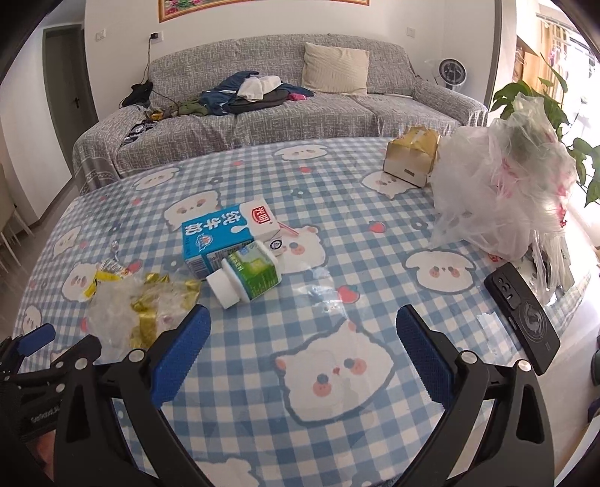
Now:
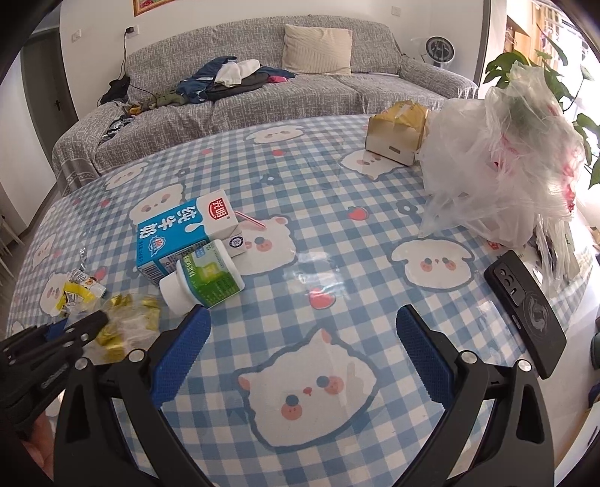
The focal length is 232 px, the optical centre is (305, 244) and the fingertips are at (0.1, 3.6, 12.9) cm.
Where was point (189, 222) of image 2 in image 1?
[234, 224]
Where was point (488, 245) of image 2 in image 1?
[488, 258]
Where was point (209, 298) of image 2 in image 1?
[254, 290]
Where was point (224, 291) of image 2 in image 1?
[267, 283]
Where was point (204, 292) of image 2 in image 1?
[252, 283]
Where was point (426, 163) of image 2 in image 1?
[436, 185]
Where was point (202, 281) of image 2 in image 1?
[251, 274]
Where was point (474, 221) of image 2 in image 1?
[476, 236]
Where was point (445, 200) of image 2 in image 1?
[451, 218]
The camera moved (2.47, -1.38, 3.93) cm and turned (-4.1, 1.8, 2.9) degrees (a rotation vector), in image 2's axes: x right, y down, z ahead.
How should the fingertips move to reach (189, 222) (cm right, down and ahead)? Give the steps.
Match in image 1: (234, 224)
Lens distortion: too large to triangulate
Estimated depth ≈ 20.5 cm
Right of the camera ≈ -11.3 cm
Down from the camera ≈ -2.1 cm
From the fingertips = (right, down, depth) - fingertips = (-11.3, -2.1, 20.5) - (0.1, 3.6, 12.9) = (-11.4, -5.7, 7.6) cm
If I closed now, would that point be between the fingertips? no
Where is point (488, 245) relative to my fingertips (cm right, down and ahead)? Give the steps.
Match in image 1: (488, 258)
Lens distortion: too large to triangulate
Estimated depth ≈ 23.2 cm
Right of the camera ≈ 23.7 cm
Down from the camera ≈ 0.2 cm
From the fingertips = (right, down, depth) - fingertips = (23.7, 0.2, 23.2) - (0.1, 3.6, 12.9) = (23.6, -3.4, 10.3) cm
If I closed now, would that point be between the fingertips? no
